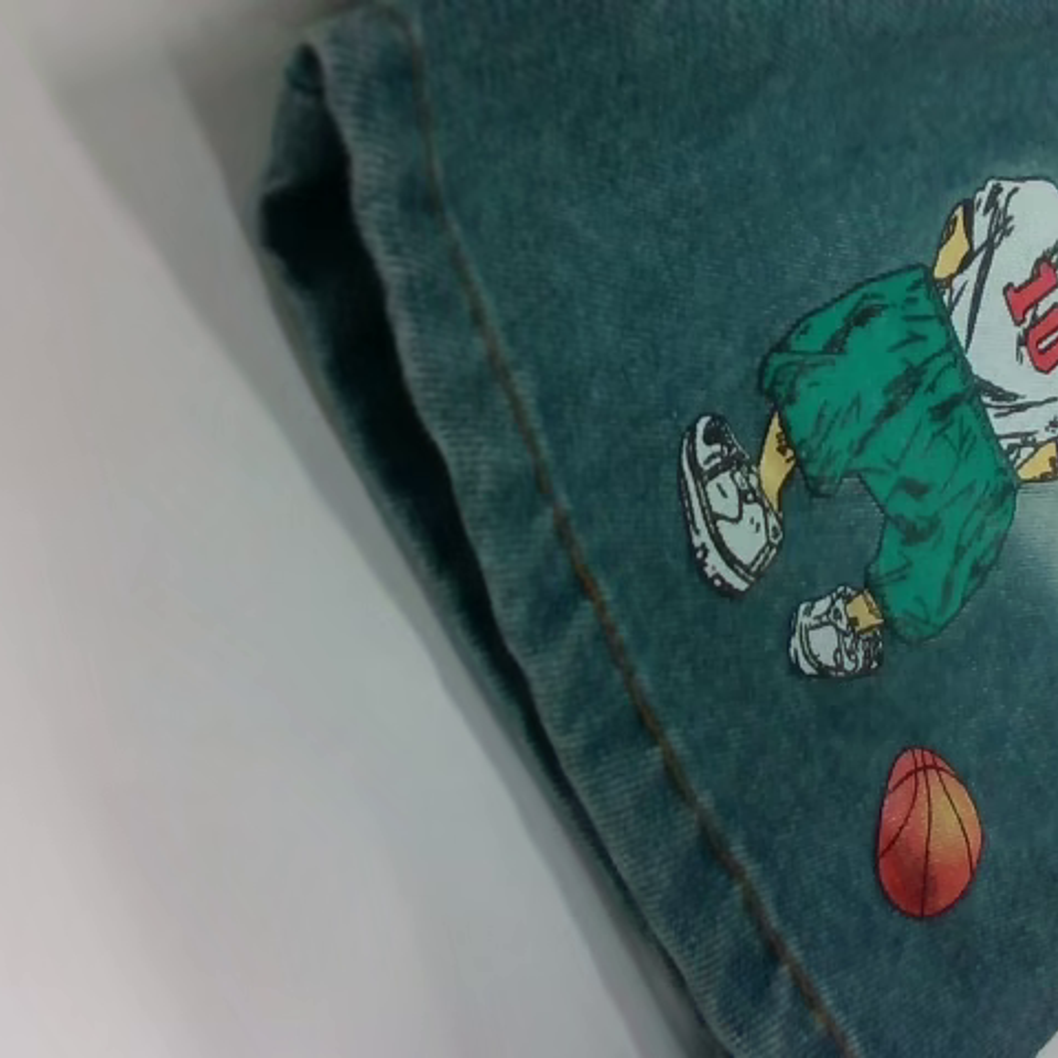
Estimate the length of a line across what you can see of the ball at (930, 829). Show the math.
True span ≈ 2.5 cm
Edge pixels: (930, 750), (930, 915)
Span in the image = 915 − 750 = 165 px
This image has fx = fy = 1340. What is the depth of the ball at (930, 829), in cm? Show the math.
Depth = focal length × true span / span in the image = 1340 × 2.5 / 165 = 20.3 cm
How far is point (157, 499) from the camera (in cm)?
13.1
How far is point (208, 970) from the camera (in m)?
0.129
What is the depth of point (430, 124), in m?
0.154
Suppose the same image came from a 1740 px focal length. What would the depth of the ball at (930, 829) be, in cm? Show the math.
Depth = focal length × true span / span in the image = 1740 × 2.5 / 165 = 26.4 cm
